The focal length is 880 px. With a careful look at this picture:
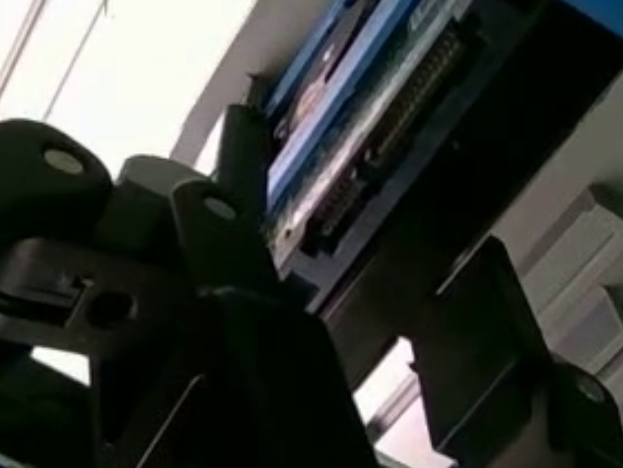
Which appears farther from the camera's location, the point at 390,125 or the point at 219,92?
the point at 219,92

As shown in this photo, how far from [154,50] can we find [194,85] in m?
0.016

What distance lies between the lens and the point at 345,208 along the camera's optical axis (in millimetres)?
128

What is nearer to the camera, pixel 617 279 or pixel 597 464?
pixel 597 464

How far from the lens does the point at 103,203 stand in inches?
4.31

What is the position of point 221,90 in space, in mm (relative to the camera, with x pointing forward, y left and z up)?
(274, 28, 44)

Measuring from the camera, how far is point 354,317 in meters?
0.135

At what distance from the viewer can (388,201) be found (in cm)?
12.6

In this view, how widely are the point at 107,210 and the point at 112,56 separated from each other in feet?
0.584

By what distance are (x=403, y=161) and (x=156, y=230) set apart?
3.6 cm

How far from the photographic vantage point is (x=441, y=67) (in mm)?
118

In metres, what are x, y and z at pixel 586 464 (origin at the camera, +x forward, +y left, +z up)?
(0.096, -0.030, -0.025)

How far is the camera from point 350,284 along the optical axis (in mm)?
133

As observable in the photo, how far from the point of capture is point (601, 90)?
116 mm

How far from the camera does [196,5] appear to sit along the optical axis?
268 millimetres

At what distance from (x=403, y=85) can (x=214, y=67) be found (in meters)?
0.162

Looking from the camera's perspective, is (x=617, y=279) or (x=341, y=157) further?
(x=617, y=279)

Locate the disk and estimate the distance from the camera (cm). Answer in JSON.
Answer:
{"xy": [406, 59], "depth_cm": 13.3}
